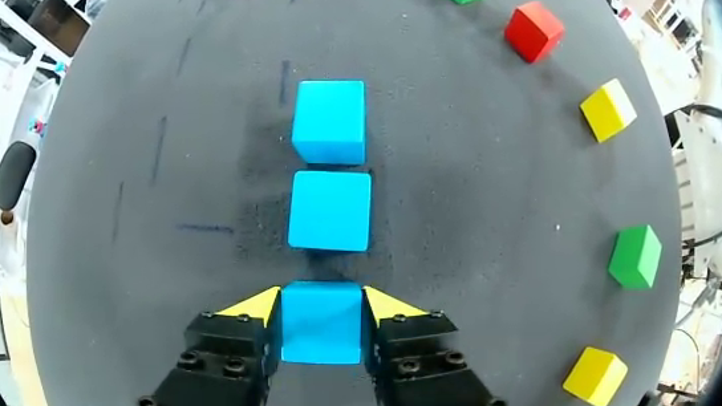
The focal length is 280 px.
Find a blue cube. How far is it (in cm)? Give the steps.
Location: (329, 122)
Endpoints: (293, 122), (365, 122)
Apparent span = 365 − 293 = 72 px
Actual span ≈ 3.0 cm
Depth = focal length × actual span ÷ apparent span = 280 × 3.0 ÷ 72 = 11.7 cm
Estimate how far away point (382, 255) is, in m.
0.127
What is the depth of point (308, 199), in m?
0.107
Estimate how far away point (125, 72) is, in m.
0.187
